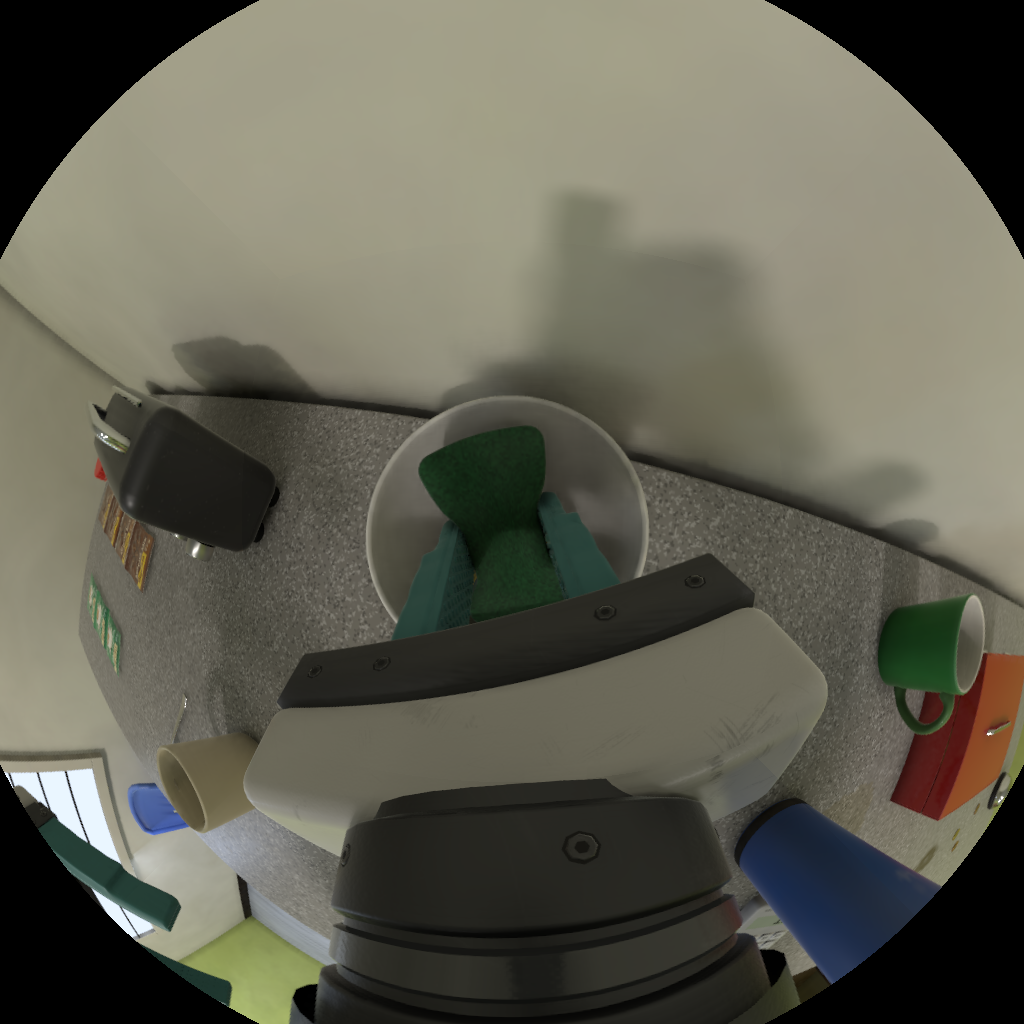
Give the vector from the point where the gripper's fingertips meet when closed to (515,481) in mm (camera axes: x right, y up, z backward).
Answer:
(6, 22, 23)

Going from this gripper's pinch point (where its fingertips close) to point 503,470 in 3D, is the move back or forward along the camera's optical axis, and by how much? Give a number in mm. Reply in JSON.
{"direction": "back", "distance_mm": 23}

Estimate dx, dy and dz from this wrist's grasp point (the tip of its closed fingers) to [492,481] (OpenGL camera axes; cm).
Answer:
(-0.5, 2.2, 2.2)

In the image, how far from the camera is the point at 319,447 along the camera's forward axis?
28.4cm

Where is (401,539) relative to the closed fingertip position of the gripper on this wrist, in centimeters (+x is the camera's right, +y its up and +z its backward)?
(-6.3, -0.9, -1.6)

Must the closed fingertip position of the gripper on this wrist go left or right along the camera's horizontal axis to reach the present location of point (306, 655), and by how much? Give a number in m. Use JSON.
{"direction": "left", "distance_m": 0.052}

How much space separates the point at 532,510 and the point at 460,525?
35 mm

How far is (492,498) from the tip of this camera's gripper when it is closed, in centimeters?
2.5

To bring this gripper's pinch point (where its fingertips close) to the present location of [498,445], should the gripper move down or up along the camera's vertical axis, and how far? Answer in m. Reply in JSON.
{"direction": "up", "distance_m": 0.039}

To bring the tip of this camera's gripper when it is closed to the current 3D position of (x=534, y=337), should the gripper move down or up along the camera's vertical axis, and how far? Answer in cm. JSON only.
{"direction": "up", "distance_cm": 10.3}

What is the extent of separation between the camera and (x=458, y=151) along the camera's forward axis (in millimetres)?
74

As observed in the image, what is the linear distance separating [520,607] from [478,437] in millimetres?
90

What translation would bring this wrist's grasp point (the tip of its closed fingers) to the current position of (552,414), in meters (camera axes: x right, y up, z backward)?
(0.028, 0.063, -0.006)

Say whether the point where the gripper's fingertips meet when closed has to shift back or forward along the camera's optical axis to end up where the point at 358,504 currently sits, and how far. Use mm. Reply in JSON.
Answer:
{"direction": "forward", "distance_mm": 75}

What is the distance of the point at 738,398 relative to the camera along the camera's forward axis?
158 millimetres

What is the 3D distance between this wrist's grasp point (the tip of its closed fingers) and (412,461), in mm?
69

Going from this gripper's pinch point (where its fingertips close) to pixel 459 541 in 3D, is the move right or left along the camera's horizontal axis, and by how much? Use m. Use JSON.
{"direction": "left", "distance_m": 0.020}

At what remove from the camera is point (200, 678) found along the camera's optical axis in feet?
0.764

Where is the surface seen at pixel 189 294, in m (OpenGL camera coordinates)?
(-0.277, 0.186, -0.157)
